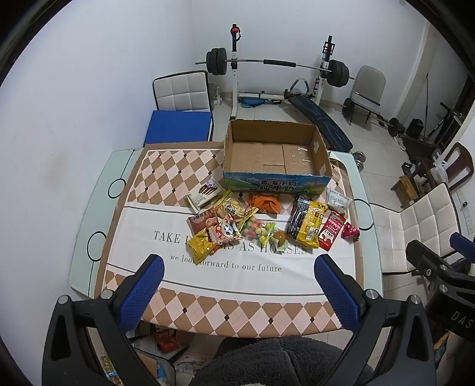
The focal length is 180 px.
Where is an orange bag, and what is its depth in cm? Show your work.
Position in the image: (264, 203)
Edge pixels: (248, 203), (280, 204)
Apparent size = sqrt((280 - 248)^2 + (204 - 203)^2) = 32 px
Actual size ≈ 10.0 cm
Depth = focal length * actual size / apparent size = 180 * 10.0 / 32 = 56.2 cm
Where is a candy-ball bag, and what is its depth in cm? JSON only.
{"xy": [257, 229], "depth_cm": 52.6}
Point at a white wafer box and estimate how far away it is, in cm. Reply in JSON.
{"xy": [205, 194], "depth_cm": 58.1}
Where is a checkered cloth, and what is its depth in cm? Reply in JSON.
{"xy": [165, 169], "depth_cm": 67.4}
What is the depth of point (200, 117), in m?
1.136
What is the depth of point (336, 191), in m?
0.587
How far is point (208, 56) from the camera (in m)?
1.373
